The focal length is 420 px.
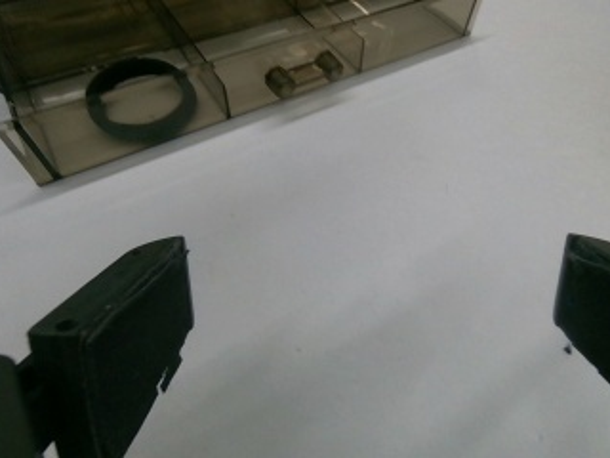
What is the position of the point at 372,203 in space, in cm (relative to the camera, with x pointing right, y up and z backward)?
(2.7, 1.0, -16.2)

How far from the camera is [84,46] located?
0.665 ft

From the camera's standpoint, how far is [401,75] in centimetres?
21.2

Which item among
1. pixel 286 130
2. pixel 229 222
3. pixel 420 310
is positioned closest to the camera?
pixel 420 310

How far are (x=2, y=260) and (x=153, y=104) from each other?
0.248ft

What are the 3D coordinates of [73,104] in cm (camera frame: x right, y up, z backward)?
(-7.8, 4.2, -14.5)

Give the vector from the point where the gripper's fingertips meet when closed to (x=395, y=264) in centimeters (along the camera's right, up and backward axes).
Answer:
(1.6, -0.5, -3.3)

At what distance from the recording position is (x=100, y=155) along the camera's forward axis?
167 mm

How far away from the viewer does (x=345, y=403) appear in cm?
11.8

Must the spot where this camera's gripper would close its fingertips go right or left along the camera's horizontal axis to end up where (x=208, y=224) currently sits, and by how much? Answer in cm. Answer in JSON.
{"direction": "left", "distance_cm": 5.2}

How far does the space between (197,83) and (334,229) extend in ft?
0.258

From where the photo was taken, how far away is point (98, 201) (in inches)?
6.41

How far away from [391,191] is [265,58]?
75 mm

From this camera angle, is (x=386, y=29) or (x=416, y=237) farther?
(x=386, y=29)

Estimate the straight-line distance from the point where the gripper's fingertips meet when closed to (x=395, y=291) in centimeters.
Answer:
3.3

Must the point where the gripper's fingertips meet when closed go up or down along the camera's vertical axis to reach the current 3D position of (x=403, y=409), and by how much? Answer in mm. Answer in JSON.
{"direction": "down", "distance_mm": 44}

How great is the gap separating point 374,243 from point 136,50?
0.159 metres

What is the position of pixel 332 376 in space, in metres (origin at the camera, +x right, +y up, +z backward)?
(0.008, -0.044, -0.123)

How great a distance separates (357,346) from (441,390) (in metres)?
0.028

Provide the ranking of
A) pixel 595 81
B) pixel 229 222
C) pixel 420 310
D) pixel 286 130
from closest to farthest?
pixel 420 310, pixel 229 222, pixel 286 130, pixel 595 81

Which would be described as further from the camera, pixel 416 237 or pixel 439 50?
pixel 439 50

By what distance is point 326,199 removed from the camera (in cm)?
16.3

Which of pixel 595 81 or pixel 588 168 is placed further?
pixel 595 81

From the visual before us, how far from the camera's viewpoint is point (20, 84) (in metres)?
0.196

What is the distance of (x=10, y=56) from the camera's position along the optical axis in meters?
0.188

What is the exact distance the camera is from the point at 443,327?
131 mm

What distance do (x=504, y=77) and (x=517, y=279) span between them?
0.408 feet
